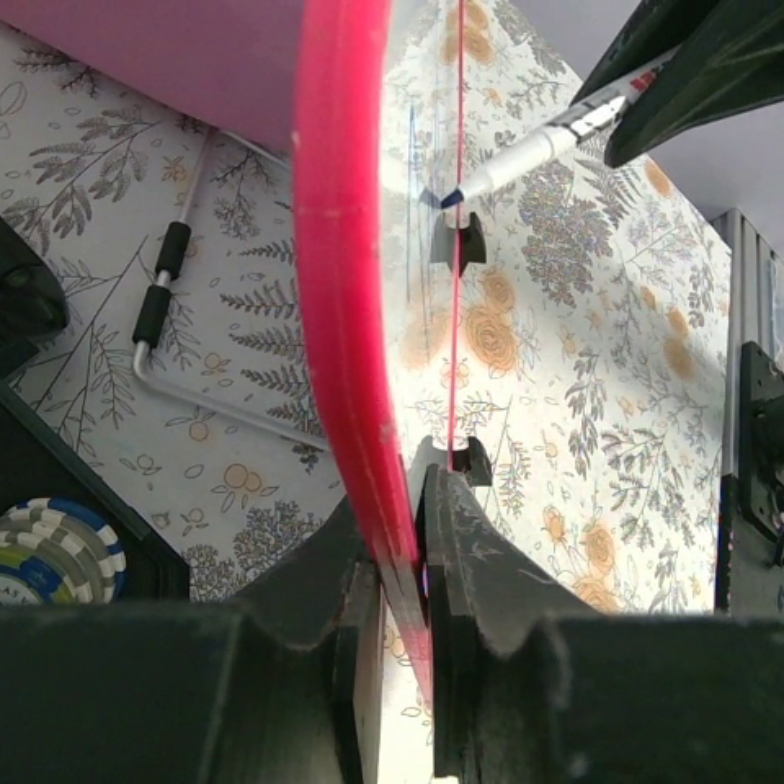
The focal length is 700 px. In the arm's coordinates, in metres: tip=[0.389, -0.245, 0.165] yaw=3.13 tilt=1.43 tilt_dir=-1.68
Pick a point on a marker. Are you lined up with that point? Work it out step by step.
Marker: at (596, 113)
Spot straight below the gripper: (175, 618)
Error right in the image: about 0.034 m
Error up in the image: about 0.107 m
Image right, in the arm's axes = (cos(yaw), sin(yaw)) = (cos(3.13), sin(3.13)) = (-1.000, 0.012)
Image up, in the arm's axes = (-sin(yaw), cos(yaw)) = (-0.012, -1.000)
Move = error right * image right + error up * image up = 0.034 * (-1.000, 0.012) + 0.107 * (-0.012, -1.000) = (-0.035, -0.107) m
Goal = tip + move = (0.389, -0.245) + (-0.035, -0.107) = (0.354, -0.352) m
Distance to move = sqrt((-0.035)^2 + (-0.107)^2) = 0.113 m
Lined up (within 0.02 m)? 0.113 >= 0.02, so no
